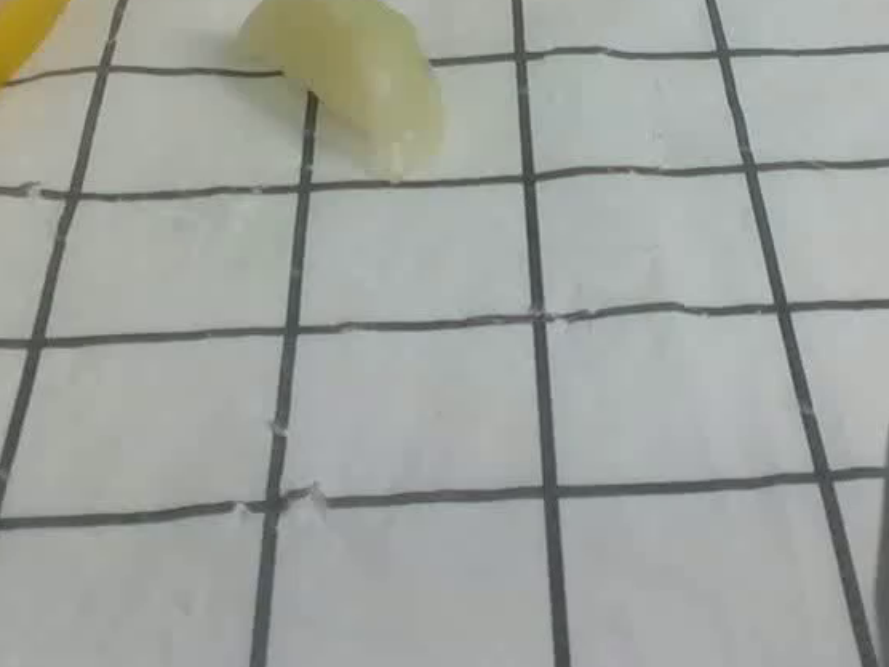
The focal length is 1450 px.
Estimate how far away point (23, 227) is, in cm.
30.5
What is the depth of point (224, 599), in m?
0.241
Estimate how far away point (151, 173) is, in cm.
31.6
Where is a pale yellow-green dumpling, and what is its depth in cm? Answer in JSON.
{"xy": [323, 27], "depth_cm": 32.2}
